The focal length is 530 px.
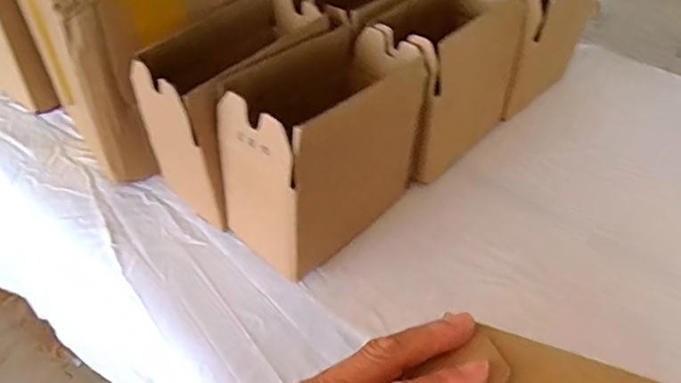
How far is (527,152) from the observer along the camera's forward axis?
2.071 feet

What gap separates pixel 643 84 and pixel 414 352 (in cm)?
69.9

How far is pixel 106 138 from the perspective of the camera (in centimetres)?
55.5

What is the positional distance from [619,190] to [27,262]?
3.842ft

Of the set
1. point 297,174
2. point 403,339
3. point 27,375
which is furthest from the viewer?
point 27,375

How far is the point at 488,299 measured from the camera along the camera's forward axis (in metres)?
0.469

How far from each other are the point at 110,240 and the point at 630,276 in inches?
19.65

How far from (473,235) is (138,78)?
0.340 metres

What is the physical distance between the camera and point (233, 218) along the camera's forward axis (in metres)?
0.491

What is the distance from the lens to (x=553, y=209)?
0.563 metres

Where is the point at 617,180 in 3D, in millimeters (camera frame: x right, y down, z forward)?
(315, -13, 605)

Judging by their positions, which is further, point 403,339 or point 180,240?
point 180,240

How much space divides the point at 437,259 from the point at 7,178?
0.461 meters

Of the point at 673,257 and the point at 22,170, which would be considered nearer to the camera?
the point at 673,257

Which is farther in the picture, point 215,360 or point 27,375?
point 27,375

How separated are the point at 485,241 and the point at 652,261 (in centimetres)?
16.3

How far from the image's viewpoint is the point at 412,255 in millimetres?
494

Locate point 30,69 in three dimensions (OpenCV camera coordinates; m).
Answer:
(-0.389, -0.153, 0.669)

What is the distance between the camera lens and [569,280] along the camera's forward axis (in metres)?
0.491

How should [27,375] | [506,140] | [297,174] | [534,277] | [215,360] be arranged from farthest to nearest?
[27,375], [506,140], [534,277], [215,360], [297,174]

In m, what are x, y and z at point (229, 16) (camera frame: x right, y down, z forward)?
(-0.110, -0.174, 0.530)

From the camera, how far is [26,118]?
667 mm

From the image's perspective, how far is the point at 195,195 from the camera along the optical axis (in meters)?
0.583
